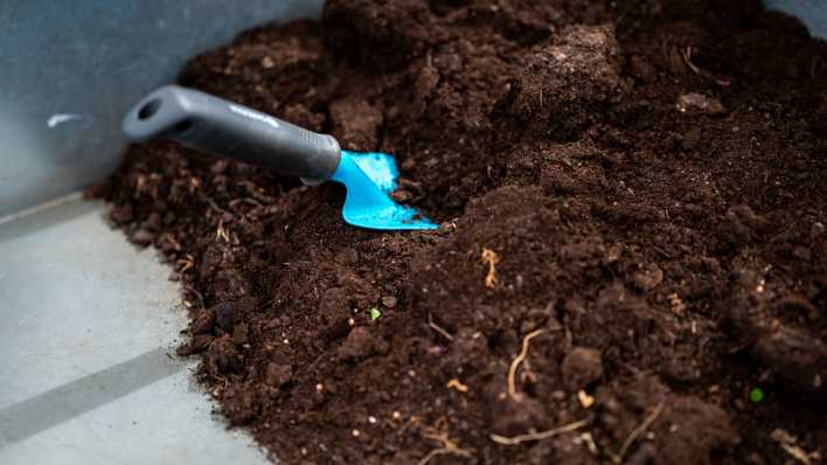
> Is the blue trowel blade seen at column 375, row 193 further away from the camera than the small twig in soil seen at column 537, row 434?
Yep
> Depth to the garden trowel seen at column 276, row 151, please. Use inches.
31.2 inches
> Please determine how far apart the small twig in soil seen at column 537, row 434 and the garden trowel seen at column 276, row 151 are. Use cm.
23.0 centimeters
